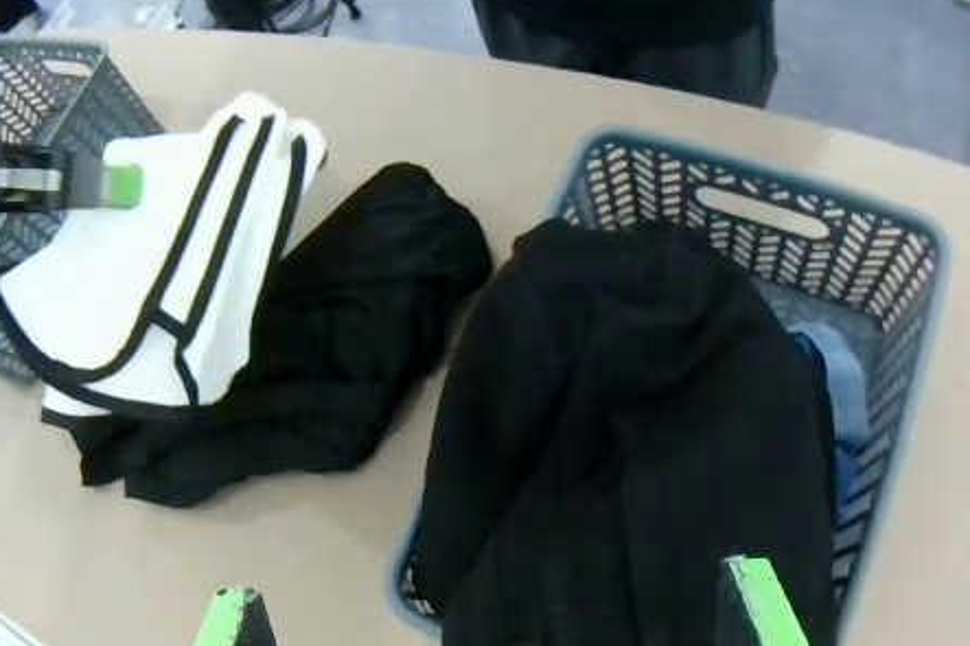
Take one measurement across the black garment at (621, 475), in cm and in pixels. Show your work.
Real size ~ 19.4 cm
Edge pixels: (424, 478), (832, 473)
Size in pixels = sqrt((832 - 424)**2 + (478 - 473)**2) = 408 px
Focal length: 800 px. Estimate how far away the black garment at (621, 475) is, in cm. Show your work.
Distance = focal length * real size / size in pixels = 800 * 19.4 / 408 = 38.0 cm
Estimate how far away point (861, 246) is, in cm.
44.5
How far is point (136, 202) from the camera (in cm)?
40.1
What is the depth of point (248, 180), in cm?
43.0
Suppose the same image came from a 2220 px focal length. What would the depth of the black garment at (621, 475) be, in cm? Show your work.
Distance = focal length * real size / size in pixels = 2220 * 19.4 / 408 = 105.6 cm
